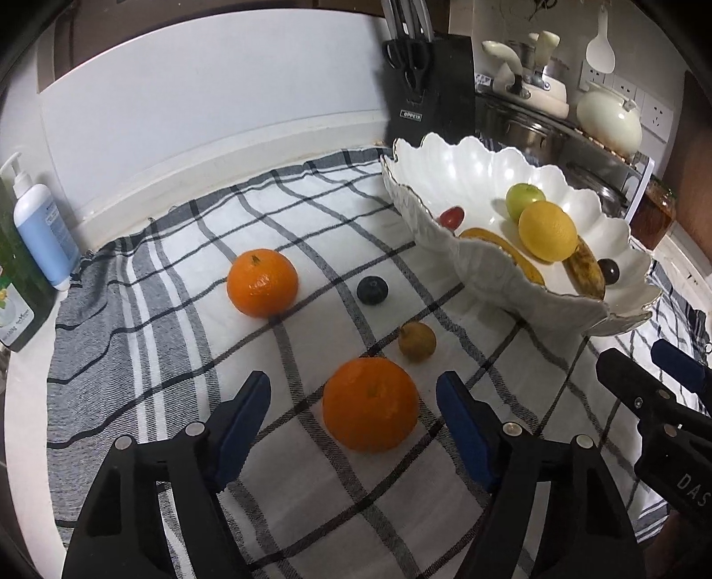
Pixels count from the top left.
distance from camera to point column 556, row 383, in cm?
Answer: 14 cm
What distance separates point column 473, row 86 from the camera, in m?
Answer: 0.34 m
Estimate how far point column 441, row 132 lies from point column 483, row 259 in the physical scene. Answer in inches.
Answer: 14 in
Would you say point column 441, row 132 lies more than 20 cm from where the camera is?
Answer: Yes
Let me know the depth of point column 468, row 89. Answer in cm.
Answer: 34 cm
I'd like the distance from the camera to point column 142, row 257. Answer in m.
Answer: 0.22 m
